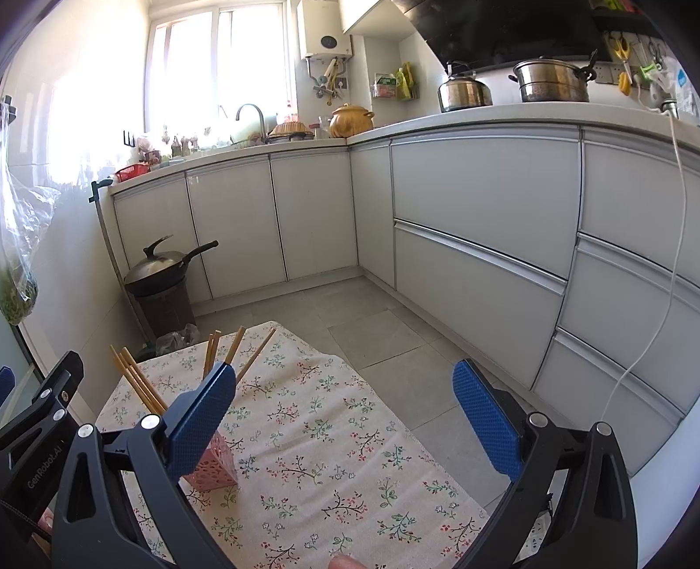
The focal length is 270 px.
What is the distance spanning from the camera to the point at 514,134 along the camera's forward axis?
459 mm

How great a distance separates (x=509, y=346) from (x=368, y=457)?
52.5cm

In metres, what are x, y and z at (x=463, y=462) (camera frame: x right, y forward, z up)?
(0.281, 0.518, -0.433)

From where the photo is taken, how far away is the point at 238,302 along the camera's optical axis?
1.327 meters

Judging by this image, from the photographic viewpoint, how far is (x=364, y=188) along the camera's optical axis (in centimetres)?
122.3

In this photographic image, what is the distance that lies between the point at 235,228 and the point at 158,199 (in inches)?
16.48

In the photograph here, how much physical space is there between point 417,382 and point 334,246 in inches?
33.88

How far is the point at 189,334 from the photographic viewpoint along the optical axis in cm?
94.8

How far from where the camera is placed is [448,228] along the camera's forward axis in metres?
0.784

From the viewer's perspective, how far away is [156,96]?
1.184m

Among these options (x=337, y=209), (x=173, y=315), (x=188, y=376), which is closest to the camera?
(x=188, y=376)

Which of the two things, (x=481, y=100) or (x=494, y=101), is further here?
(x=494, y=101)

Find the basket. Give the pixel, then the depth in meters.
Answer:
(215, 466), 0.258 meters

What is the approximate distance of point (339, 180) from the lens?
129.7cm

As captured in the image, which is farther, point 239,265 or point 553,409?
point 239,265

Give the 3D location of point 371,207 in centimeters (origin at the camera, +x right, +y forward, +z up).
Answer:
(10.0, 121.2, 35.4)

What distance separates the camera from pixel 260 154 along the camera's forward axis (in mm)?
1103

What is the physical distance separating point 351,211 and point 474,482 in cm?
128.8
